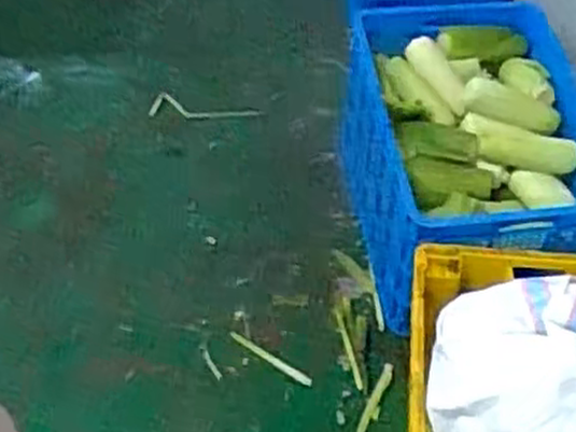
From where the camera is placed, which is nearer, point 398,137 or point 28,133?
point 398,137

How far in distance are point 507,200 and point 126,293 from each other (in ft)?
2.597

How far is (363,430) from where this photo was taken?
4.963ft

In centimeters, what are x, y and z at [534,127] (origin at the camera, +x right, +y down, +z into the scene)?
(49.8, -17.8, 170.1)

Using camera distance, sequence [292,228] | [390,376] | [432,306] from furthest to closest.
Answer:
[292,228] > [390,376] > [432,306]

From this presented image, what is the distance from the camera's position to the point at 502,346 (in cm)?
114.4

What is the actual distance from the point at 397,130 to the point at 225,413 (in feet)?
2.091

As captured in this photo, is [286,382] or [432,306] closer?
[432,306]

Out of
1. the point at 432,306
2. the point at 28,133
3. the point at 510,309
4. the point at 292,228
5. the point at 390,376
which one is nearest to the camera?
the point at 510,309

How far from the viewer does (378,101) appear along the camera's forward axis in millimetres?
1732

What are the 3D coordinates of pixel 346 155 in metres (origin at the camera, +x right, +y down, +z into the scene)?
(0.124, -0.129, 1.818)

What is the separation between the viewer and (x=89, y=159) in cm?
201.7

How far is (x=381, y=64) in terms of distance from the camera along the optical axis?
1770mm

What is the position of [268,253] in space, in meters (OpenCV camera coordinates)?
(-0.039, 0.077, 1.733)

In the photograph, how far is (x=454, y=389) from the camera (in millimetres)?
1166

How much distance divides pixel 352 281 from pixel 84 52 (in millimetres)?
889

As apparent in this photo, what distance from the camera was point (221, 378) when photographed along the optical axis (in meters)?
1.574

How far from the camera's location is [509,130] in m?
1.668

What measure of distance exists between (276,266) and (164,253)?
0.239 meters

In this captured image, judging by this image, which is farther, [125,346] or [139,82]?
[139,82]

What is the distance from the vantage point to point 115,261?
182.3cm

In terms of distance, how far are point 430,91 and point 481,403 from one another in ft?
2.484

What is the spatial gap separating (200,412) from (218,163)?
59.7cm
